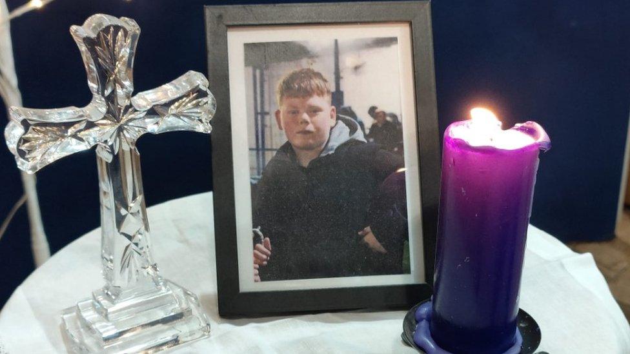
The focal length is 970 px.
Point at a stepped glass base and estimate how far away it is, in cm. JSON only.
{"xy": [135, 321], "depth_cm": 62.5}
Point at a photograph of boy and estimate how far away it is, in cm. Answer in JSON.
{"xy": [326, 194], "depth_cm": 64.6}
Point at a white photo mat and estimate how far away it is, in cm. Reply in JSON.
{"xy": [243, 148], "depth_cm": 64.5}
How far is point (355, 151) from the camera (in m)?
0.648
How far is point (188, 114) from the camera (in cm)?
61.2
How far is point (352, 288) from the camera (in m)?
0.644
